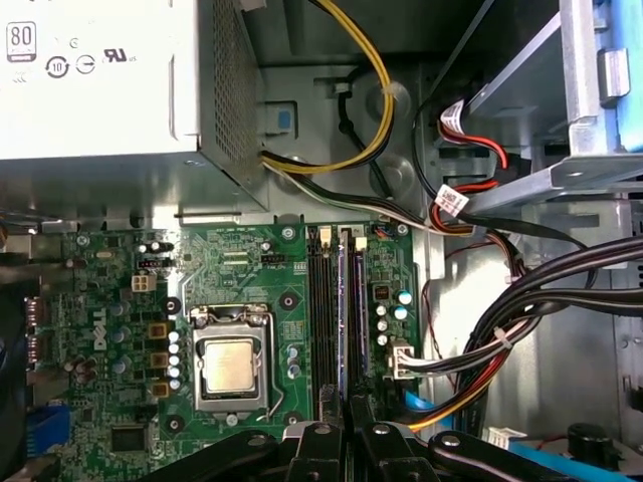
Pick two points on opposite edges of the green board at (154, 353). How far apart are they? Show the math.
Real span ≈ 16.4 cm
Edges: (52, 359), (309, 346)
Span in pixels = sqrt((309 - 52)^2 + (359 - 346)^2) = 257 px
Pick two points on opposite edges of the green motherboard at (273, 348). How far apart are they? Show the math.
Real span ≈ 23.2 cm
Edges: (53, 359), (417, 342)
Span in pixels = sqrt((417 - 53)^2 + (359 - 342)^2) = 364 px
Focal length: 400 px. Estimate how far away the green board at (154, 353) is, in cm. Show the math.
Depth = focal length * real span / span in pixels = 400 * 16.4 / 257 = 25.5 cm
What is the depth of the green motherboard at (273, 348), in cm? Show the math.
Depth = focal length * real span / span in pixels = 400 * 23.2 / 364 = 25.5 cm
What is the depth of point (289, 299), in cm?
25.3
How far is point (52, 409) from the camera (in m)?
0.244
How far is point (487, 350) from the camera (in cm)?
19.7
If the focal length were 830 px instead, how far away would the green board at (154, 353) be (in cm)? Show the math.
Depth = focal length * real span / span in pixels = 830 * 16.4 / 257 = 53.0 cm
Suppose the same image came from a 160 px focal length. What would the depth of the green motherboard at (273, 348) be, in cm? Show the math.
Depth = focal length * real span / span in pixels = 160 * 23.2 / 364 = 10.2 cm
